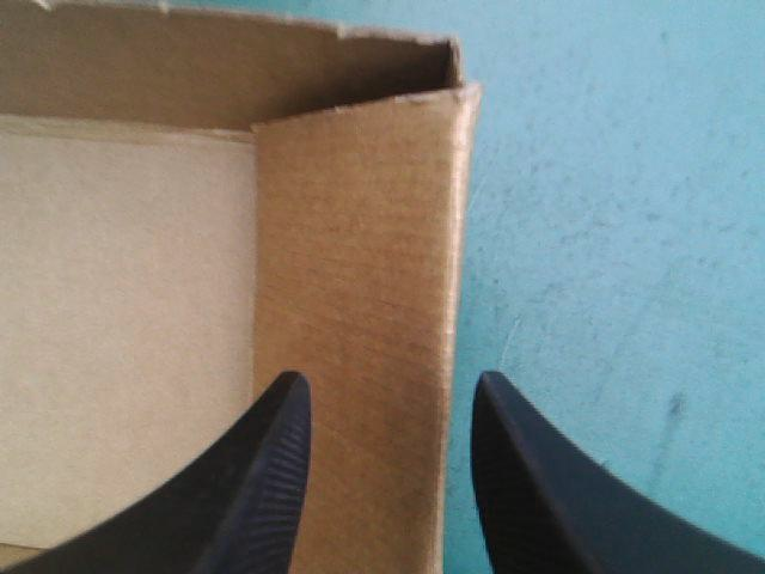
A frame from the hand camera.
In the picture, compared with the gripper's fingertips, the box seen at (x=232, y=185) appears higher.
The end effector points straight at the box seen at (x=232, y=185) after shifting 62 millimeters left and 16 millimeters up.
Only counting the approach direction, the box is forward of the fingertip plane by 133 millimeters.
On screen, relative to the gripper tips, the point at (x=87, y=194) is higher.
